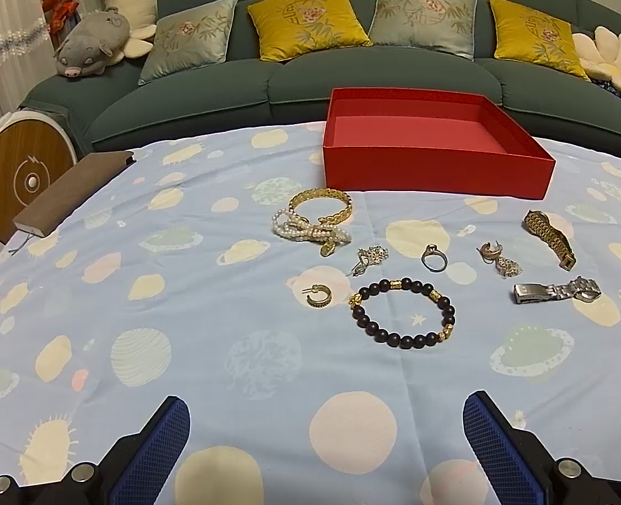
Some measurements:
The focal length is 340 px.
The picture puts pixel (66, 394) at a depth of 19 centimeters.
The picture puts pixel (537, 391) at a depth of 16 centimeters.
The picture puts pixel (134, 360) at a depth of 21 centimeters.
The picture puts pixel (327, 194) at a depth of 34 centimeters.
The picture puts pixel (426, 347) at a depth of 19 centimeters.
The picture puts pixel (78, 445) at a depth of 16 centimeters.
The camera is separated from pixel (259, 258) by 28 centimeters.
